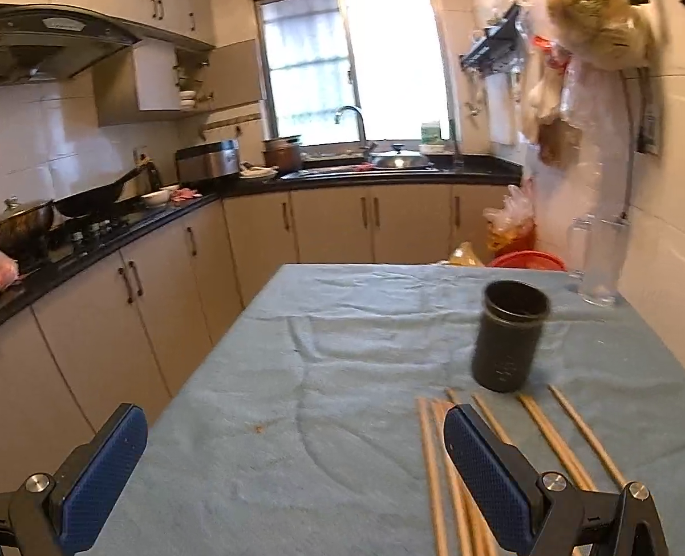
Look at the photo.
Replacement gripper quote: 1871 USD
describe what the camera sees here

A kitchen with a cloth-covered table in front holding chopsticks, a dark cup and a clear glass mug, with cabinets, a stove and a sink under a window behind it.

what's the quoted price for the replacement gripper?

The quote is 1871 USD.

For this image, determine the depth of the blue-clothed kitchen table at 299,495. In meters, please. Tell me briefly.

In camera coordinates, the blue-clothed kitchen table at 299,495 has a depth of 0.246 m.

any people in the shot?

No, nobody is in view.

